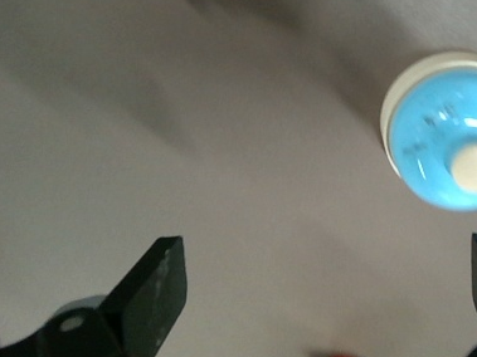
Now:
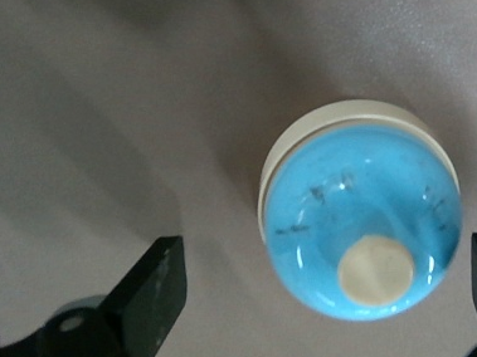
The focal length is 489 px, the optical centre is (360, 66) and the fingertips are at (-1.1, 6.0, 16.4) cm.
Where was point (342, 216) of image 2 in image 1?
[448, 134]
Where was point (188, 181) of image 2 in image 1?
[330, 128]
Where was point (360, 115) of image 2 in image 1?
[449, 63]
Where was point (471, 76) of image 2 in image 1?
out of view
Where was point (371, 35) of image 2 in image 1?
[448, 3]
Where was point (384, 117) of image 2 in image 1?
[467, 63]
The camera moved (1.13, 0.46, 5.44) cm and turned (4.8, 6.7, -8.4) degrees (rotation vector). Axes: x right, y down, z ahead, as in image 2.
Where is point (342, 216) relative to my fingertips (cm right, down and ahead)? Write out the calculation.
Match in image 1: (448, 134)
Lens distortion: small
Without the rotation = (448, 134) rotated by (-4.8, -6.7, 8.4) degrees = (377, 183)
Parallax in x = 377 - 342 = 35 px
Pixels from centre = 377 - 360 = 17 px
Depth = (focal length * move right - pixels from centre * move ahead) / parallax = (489 * 1.13 - 17 * 5.44) / 35 = (552.57 - 92.48) / 35 = 460.09 / 35 = 13.1 cm
Right of the camera = (x - centre x) * depth / focal length = (342 - 360) * 13.1 / 489 = -0.5 cm
Down from the camera = (y - centre y) * depth / focal length = (216 - 66) * 13.1 / 489 = 4.0 cm
From the fingertips = (right, down, depth) - fingertips = (-0.5, 4.0, 13.1) - (-1.1, 6.0, 16.4) = (0.6, -2.0, -3.3) cm
Would the fingertips close on that exact spot? no
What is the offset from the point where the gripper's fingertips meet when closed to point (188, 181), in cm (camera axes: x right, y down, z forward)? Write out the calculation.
Match in image 1: (330, 128)
Lens distortion: small
Without the rotation = (330, 128) rotated by (-4.8, -6.7, 8.4) degrees = (259, 162)
Parallax in x = 259 - 188 = 71 px
Pixels from centre = 259 - 360 = -101 px
Depth = (focal length * move right - pixels from centre * move ahead) / parallax = (489 * 1.13 - (-101) * 5.44) / 71 = (552.57 - (-549.44)) / 71 = 1102.01 / 71 = 15.5 cm
Right of the camera = (x - centre x) * depth / focal length = (188 - 360) * 15.5 / 489 = -5.5 cm
Down from the camera = (y - centre y) * depth / focal length = (181 - 66) * 15.5 / 489 = 3.6 cm
From the fingertips = (right, down, depth) - fingertips = (-5.5, 3.6, 15.5) - (-1.1, 6.0, 16.4) = (-4.4, -2.4, -0.9) cm
Would the fingertips close on that exact spot? no
